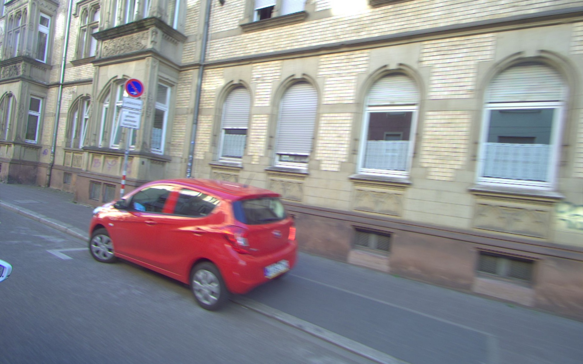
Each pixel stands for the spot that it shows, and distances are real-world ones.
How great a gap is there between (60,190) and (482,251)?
15.5m

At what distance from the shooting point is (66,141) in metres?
13.2

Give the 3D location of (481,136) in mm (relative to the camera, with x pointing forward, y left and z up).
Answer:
(5284, -3329, 907)

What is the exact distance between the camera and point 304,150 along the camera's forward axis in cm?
733

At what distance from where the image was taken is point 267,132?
7645 millimetres

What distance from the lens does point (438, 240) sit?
5443 mm

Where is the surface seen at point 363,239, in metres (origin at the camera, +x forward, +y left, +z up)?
(6.46, -1.51, -1.02)

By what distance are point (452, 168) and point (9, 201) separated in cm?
1222

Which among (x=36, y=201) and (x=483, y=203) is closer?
(x=483, y=203)

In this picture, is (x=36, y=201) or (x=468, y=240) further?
(x=36, y=201)

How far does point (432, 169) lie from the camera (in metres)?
5.64

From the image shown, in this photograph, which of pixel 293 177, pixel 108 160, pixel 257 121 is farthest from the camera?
pixel 108 160

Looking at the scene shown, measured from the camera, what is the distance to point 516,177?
207 inches

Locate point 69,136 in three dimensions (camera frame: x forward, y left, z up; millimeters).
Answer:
(13326, 9934, 2278)

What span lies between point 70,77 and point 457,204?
15960mm

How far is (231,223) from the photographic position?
3587 mm

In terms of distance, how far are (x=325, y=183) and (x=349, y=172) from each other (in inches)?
23.8

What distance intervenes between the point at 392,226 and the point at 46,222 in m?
7.88

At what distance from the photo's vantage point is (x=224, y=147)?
883 centimetres

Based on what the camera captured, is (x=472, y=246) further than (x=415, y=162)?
No

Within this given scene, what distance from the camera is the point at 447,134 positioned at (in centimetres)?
556

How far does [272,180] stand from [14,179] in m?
13.3

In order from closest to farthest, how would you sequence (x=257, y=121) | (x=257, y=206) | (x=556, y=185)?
(x=257, y=206) < (x=556, y=185) < (x=257, y=121)
